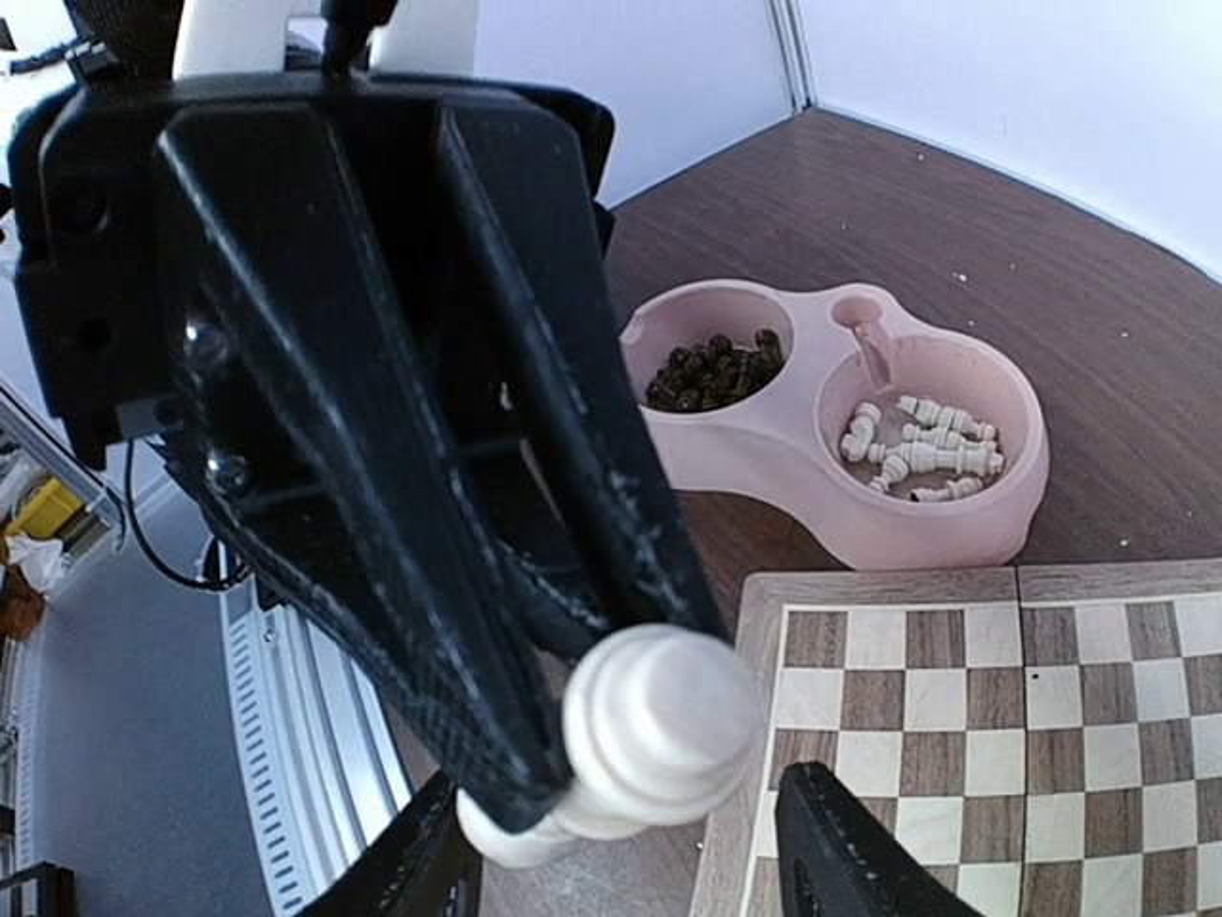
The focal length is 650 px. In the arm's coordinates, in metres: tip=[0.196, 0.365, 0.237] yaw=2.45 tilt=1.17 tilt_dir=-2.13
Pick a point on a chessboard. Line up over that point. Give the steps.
Chessboard: at (1020, 717)
Spot straight below the gripper: (631, 800)
Error right in the image ~ 0.123 m
Error up in the image ~ 0.050 m
Image right, in the arm's axes = (cos(yaw), sin(yaw)) = (cos(2.45), sin(2.45)) = (-0.770, 0.638)
Image up, in the arm's axes = (-sin(yaw), cos(yaw)) = (-0.638, -0.770)
Move = error right * image right + error up * image up = 0.123 * (-0.770, 0.638) + 0.050 * (-0.638, -0.770) = (-0.127, 0.040) m
Goal = tip + move = (0.196, 0.365) + (-0.127, 0.040) = (0.069, 0.405) m
Length of the move = sqrt((-0.127)**2 + 0.040**2) = 0.133 m
Already lined up (within 0.02 m)? 0.133 >= 0.02, so no
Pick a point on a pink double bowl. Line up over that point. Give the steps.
Pink double bowl: at (854, 348)
Spot straight below the gripper: (631, 800)
Error right in the image ~ 0.094 m
Error up in the image ~ 0.277 m
Image right, in the arm's axes = (cos(yaw), sin(yaw)) = (cos(2.45), sin(2.45)) = (-0.770, 0.638)
Image up, in the arm's axes = (-sin(yaw), cos(yaw)) = (-0.638, -0.770)
Move = error right * image right + error up * image up = 0.094 * (-0.770, 0.638) + 0.277 * (-0.638, -0.770) = (-0.249, -0.153) m
Goal = tip + move = (0.196, 0.365) + (-0.249, -0.153) = (-0.053, 0.212) m
Length of the move = sqrt((-0.249)**2 + (-0.153)**2) = 0.292 m
Already lined up (within 0.02 m)? 0.292 >= 0.02, so no
